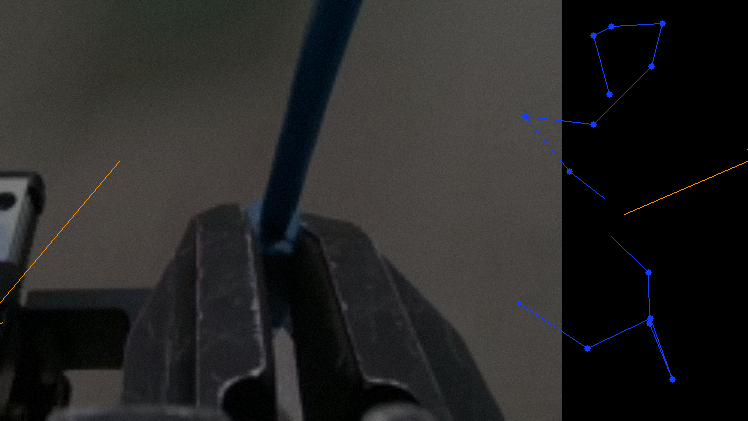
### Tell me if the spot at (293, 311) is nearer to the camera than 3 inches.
no

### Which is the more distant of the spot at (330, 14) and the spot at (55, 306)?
the spot at (55, 306)

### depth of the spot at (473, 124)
6.3 inches

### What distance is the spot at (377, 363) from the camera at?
2.6 inches

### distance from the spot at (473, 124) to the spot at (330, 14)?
3.7 inches

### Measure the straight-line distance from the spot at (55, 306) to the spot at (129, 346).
3.0 inches

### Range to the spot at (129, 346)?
2.7 inches

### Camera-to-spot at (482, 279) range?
5.6 inches

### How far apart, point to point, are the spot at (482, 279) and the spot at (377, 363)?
3.3 inches

